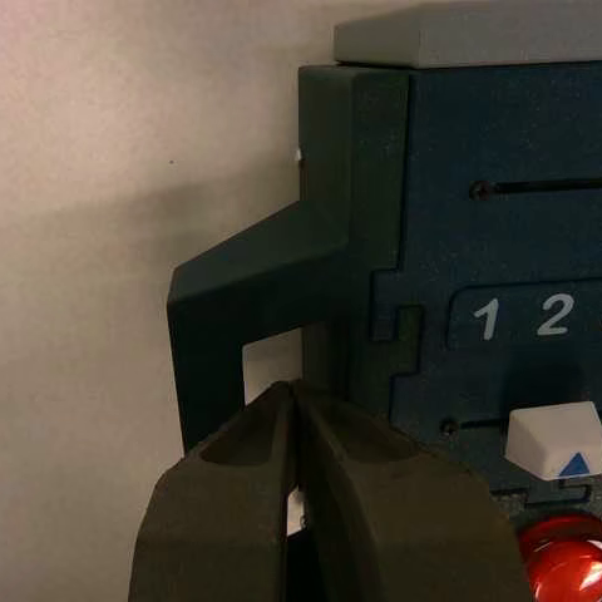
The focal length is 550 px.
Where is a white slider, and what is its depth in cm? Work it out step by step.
Location: (557, 439)
Edges: (551, 406), (560, 479)
Size in pixels = √((560 − 551)² + (479 − 406)²) = 74 px
Real size ≈ 1.5 cm
Distance from the camera = focal length × real size ÷ size in pixels = 550 × 1.5 ÷ 74 = 11.1 cm
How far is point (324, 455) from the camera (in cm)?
10.2
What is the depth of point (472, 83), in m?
0.095
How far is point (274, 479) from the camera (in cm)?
8.3
